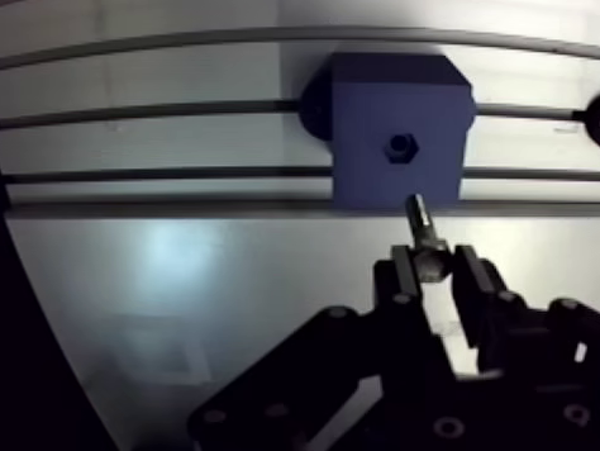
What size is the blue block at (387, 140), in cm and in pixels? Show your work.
Physical size: about 9.3 cm
Opposite edges: (387, 55), (387, 209)
Size in the image = 209 - 55 = 154 px
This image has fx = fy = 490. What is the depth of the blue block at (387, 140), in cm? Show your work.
Distance from the camera = focal length * physical size / size in the image = 490 * 9.3 / 154 = 29.6 cm
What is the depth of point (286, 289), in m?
0.392
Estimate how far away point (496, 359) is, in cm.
12.3
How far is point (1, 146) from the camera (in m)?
0.323
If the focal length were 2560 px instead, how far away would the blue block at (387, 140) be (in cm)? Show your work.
Distance from the camera = focal length * physical size / size in the image = 2560 * 9.3 / 154 = 154.6 cm
